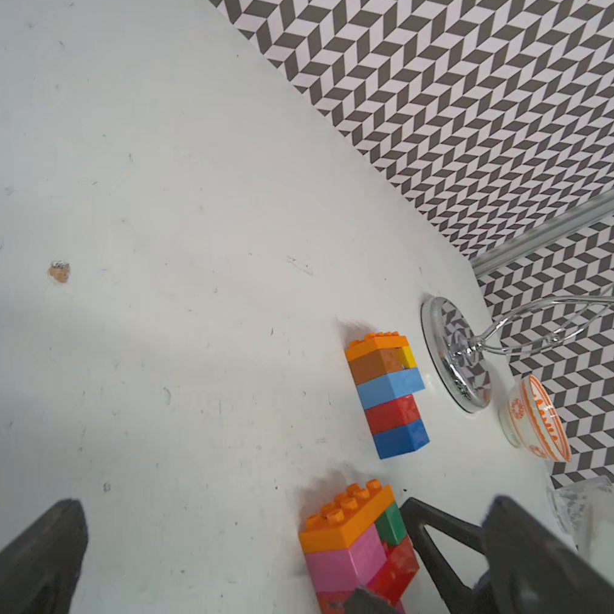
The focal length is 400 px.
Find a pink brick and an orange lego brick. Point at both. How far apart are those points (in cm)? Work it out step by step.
Pink brick: pixel (339, 569), depth ≈ 22.3 cm
Orange lego brick: pixel (343, 518), depth ≈ 23.3 cm
Offset in the image plane ≈ 2.2 cm
Depth offset = 23.3 − 22.3 = 1.0 cm
Straight-line distance = √(offset in the image plane² + depth offset²) = √(2.2² + 1.0²) = 2.4 cm
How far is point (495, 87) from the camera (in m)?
0.587
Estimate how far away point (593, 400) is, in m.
0.745
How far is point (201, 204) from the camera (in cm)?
30.0
